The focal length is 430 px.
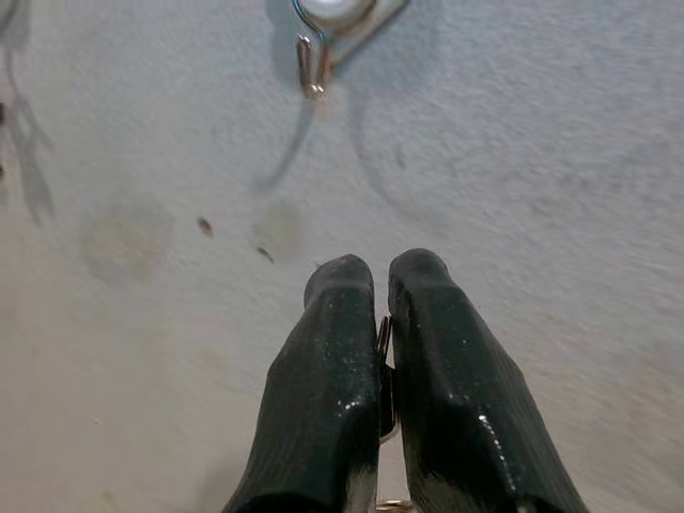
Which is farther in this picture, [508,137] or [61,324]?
[61,324]

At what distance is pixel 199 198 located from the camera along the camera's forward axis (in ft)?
0.65

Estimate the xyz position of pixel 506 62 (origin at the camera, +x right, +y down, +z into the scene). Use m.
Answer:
(0.048, -0.054, 0.125)

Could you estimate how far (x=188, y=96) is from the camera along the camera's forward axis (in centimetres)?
18.7

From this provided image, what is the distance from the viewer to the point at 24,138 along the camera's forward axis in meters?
0.26

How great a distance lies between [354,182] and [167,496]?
22.9 centimetres

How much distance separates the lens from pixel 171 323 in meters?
0.23

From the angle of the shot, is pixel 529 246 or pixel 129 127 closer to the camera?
pixel 529 246

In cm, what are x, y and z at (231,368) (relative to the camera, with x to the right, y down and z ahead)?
(-5.4, 5.8, 21.1)

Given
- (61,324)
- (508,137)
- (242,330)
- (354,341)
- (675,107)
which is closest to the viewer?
(354,341)

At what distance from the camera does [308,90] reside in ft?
0.52

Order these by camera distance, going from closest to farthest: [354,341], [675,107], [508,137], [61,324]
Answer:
[354,341] < [675,107] < [508,137] < [61,324]

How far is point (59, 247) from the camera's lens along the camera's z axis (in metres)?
0.27

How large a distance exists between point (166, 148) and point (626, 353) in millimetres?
197

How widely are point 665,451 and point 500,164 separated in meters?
0.10

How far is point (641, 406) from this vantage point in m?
0.13

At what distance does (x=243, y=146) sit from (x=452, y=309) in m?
0.13

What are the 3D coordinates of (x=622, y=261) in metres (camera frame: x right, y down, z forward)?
(0.079, 0.003, 0.121)

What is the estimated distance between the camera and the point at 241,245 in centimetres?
19.3

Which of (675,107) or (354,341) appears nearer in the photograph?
(354,341)

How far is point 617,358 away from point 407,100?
101 millimetres

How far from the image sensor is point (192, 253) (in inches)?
8.23

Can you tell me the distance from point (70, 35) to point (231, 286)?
153 mm
